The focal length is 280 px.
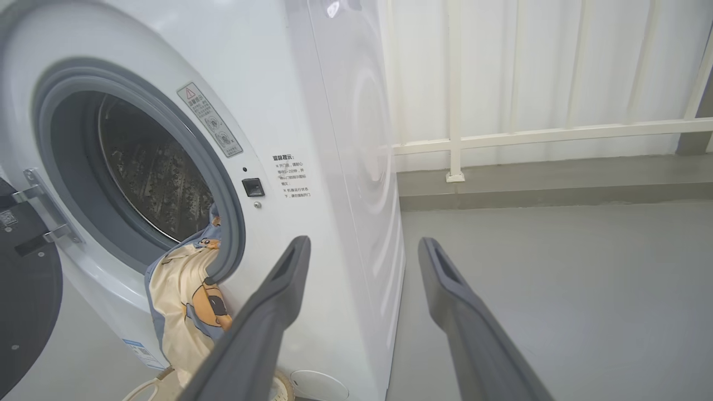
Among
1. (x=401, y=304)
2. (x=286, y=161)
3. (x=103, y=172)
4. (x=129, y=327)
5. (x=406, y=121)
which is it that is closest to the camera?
(x=286, y=161)

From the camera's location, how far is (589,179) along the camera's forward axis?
3.184 feet

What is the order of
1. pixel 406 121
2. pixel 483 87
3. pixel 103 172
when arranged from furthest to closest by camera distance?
pixel 406 121 > pixel 483 87 > pixel 103 172

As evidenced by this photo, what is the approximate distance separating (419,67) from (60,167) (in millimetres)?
1066

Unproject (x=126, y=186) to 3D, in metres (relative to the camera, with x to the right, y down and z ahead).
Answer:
(-0.436, -0.069, 0.503)

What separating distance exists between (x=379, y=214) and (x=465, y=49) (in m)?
0.843

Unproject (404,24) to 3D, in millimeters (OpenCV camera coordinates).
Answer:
(174, -721, 970)

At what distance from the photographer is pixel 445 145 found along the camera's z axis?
112.7 cm

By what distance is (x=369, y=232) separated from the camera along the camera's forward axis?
1.424 feet

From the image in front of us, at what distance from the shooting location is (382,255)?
1.731 feet

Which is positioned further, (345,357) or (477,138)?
(477,138)

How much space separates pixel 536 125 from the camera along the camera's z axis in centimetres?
102.9

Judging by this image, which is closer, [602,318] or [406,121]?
[602,318]

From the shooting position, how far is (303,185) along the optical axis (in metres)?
0.276

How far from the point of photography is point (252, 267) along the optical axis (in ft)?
1.280

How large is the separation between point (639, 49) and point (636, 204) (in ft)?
1.684

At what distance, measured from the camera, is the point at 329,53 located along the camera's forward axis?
28.0cm

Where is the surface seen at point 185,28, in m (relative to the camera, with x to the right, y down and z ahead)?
(-0.146, -0.166, 0.224)

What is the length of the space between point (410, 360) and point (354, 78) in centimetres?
56.0

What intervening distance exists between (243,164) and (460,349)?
0.972ft

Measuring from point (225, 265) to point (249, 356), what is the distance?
1.251 ft

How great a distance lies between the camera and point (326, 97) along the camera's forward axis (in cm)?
27.3

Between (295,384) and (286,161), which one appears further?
(295,384)
